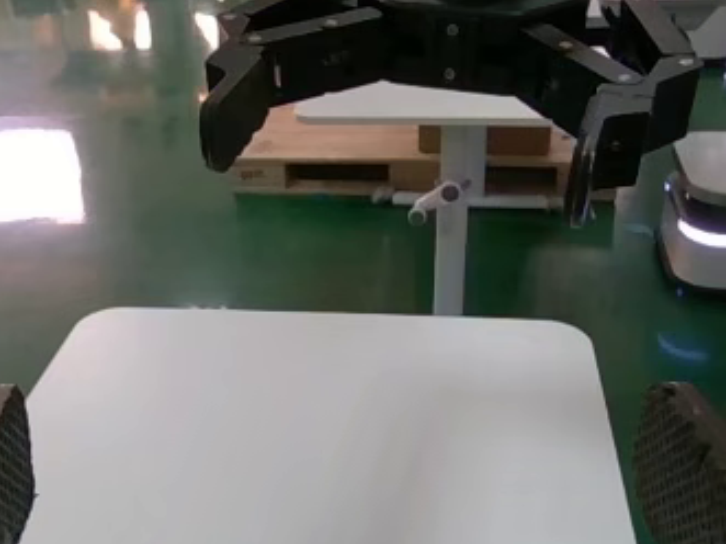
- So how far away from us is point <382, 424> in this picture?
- 82 cm
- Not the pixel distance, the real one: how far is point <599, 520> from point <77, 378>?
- 47 cm
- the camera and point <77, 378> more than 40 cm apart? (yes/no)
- yes
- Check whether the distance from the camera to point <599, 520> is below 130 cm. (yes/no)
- yes
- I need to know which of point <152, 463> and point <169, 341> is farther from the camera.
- point <169, 341>
